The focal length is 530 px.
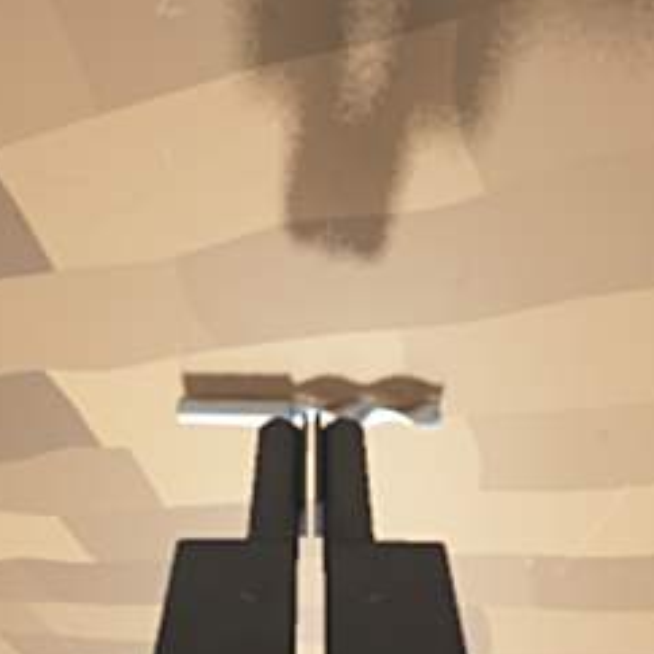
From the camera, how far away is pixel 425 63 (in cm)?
9.6

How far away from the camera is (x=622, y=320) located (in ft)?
0.397

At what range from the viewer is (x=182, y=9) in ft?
0.312

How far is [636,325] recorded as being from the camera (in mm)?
121

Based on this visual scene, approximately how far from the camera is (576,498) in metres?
0.156

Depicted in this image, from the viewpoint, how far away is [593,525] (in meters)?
0.162

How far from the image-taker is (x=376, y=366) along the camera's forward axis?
13.7 cm

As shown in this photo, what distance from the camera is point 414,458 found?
0.155 m

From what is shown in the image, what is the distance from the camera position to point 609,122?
9.8 cm
